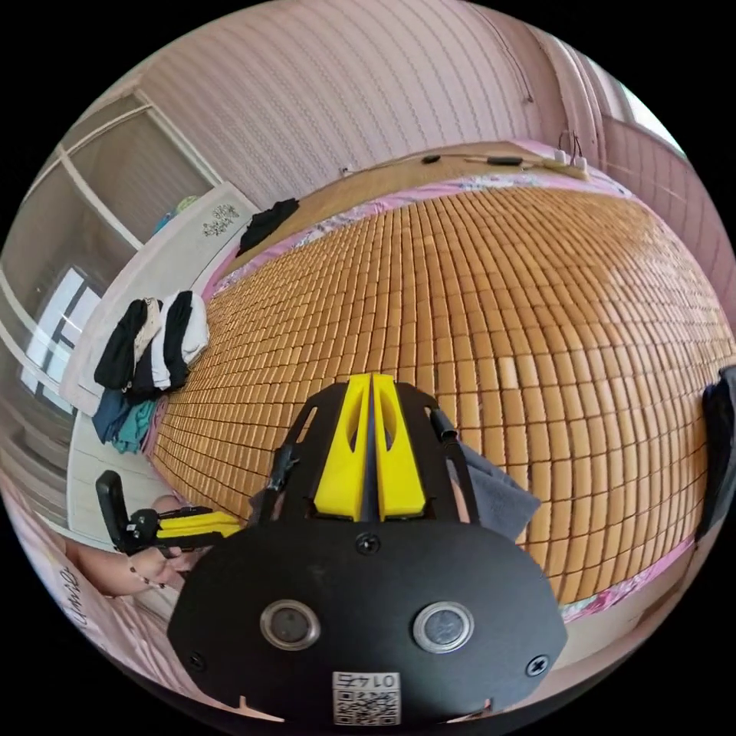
| distance camera to pixel (330, 483) (cm) | 6.5 |
| pixel (288, 320)/pixel (543, 336) farther from lens | pixel (288, 320) |
| deeper of pixel (308, 321) and pixel (439, 465) | pixel (308, 321) |
